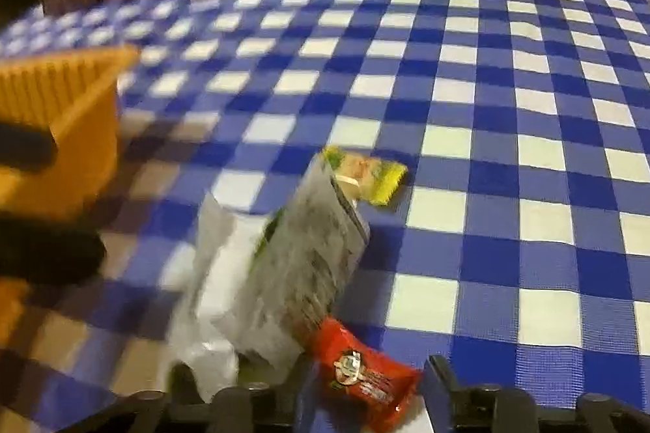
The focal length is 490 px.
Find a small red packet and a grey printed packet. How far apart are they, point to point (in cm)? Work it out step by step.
Small red packet: at (368, 376), depth ≈ 16.4 cm
Grey printed packet: at (310, 269), depth ≈ 17.7 cm
Gap across the image ≈ 4.2 cm
Depth gap = 17.7 − 16.4 = 1.3 cm
Straight-line distance = √(gap across the image² + depth gap²) = √(4.2² + 1.3²) = 4.4 cm
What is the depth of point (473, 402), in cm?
10.1
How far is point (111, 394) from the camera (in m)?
0.181
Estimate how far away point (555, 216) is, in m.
0.234
